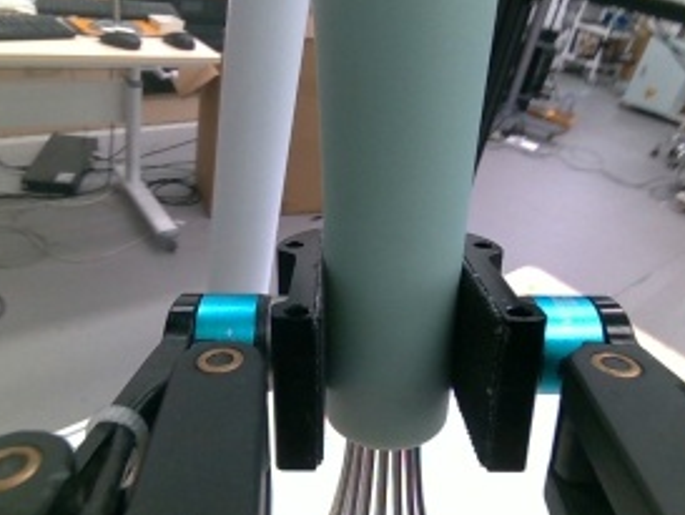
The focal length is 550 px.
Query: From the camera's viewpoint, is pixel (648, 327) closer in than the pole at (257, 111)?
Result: No
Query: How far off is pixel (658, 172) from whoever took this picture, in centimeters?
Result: 352.4 cm
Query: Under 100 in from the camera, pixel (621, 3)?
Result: Yes
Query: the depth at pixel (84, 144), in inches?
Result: 87.9 in
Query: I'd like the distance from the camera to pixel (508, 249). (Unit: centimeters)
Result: 222.5 cm
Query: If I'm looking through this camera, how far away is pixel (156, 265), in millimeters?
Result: 1686 mm
